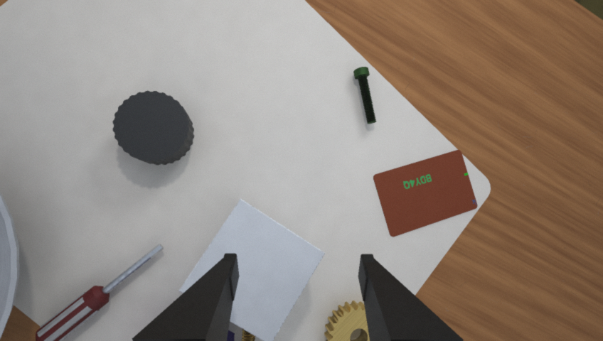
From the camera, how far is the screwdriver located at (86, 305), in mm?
roughly 215 mm
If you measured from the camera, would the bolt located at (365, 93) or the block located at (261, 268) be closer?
the block
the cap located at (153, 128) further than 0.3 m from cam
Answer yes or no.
no
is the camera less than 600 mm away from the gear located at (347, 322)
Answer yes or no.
yes
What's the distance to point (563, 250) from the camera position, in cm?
roughly 30.3 cm
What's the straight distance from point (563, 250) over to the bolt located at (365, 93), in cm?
roughly 23.5 cm
